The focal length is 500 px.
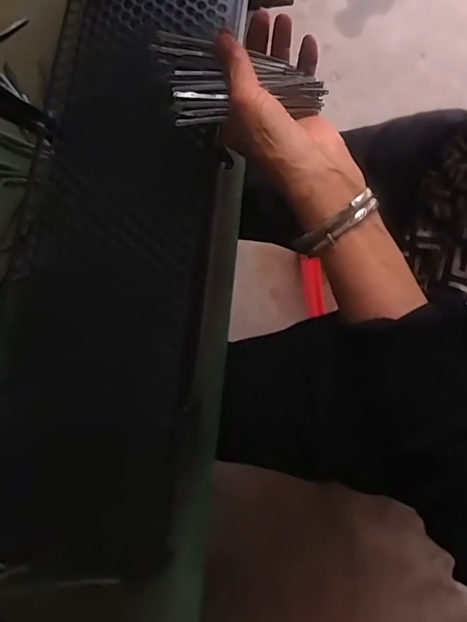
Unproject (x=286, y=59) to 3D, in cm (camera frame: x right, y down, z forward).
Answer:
(4.1, -19.9, 35.2)

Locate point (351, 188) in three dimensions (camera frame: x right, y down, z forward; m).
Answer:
(0.076, -0.081, 0.305)

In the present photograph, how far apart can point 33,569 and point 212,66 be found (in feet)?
1.352

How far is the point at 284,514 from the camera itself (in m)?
1.209

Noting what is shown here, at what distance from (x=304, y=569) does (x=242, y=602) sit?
13.6 centimetres

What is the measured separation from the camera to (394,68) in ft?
3.211

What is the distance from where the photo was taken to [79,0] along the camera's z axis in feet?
1.217

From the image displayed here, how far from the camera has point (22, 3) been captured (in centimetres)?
45.6

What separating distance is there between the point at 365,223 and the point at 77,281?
9.70 inches

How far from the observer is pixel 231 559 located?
44.39 inches

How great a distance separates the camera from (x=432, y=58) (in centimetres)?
97.4

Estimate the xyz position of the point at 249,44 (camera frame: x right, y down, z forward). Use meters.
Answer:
(0.011, -0.208, 0.345)

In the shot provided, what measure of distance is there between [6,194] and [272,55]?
0.293 meters

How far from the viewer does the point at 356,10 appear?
38.76 inches

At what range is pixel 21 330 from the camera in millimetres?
423

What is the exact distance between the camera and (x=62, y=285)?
16.96 inches
